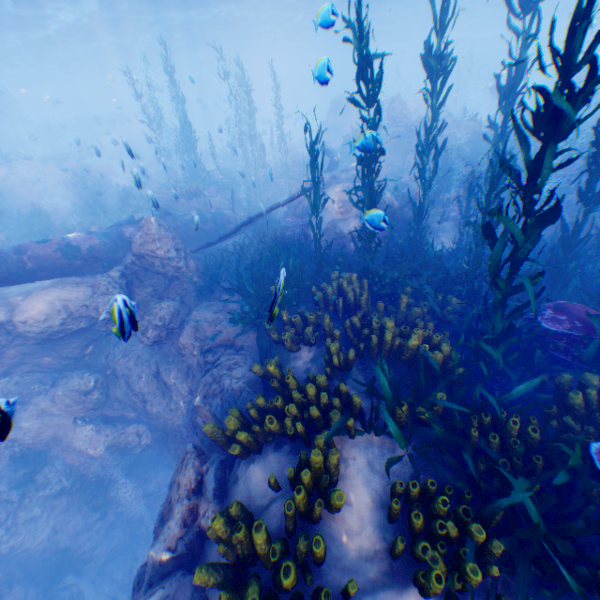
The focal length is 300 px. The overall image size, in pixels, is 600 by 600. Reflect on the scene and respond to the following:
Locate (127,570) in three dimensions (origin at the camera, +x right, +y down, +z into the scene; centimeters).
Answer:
(-670, 1053, 1168)

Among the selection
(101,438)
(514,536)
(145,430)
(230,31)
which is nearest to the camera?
(514,536)

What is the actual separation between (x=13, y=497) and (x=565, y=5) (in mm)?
72108

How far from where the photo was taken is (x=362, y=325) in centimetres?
573

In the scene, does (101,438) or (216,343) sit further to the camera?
(101,438)

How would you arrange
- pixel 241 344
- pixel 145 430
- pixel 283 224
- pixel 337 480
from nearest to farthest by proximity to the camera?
pixel 337 480
pixel 241 344
pixel 145 430
pixel 283 224

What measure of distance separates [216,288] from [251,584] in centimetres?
805

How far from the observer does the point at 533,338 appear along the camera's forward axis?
5312 millimetres

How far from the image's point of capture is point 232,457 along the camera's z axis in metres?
4.79

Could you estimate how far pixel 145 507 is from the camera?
12.5 metres

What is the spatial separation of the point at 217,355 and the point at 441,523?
5250 millimetres

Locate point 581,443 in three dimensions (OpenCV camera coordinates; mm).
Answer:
(3316, 1694, 3531)

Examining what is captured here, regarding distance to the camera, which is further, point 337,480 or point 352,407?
point 352,407

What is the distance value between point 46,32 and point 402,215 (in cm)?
3706

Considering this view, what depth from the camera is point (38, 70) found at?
135 ft

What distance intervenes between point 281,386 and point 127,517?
12.0 meters

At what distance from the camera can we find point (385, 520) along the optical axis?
11.1 feet

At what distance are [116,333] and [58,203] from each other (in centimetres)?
2238

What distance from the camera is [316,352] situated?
5590 millimetres

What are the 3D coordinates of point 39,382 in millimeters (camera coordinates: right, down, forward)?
(-8570, 2702, 9883)

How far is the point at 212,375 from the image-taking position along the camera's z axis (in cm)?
618

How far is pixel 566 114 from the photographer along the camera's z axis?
9.84 ft

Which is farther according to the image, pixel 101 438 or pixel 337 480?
pixel 101 438
